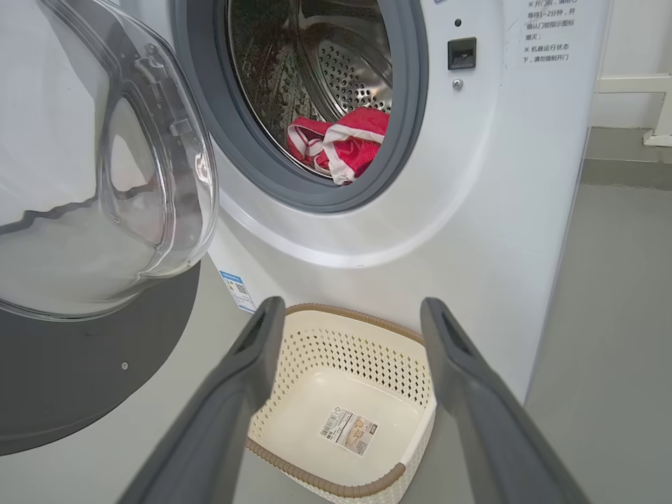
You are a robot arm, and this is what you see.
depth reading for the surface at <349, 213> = 453 millimetres
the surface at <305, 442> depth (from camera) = 517 millimetres
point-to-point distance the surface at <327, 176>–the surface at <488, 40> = 302 millimetres
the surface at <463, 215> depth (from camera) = 339 millimetres
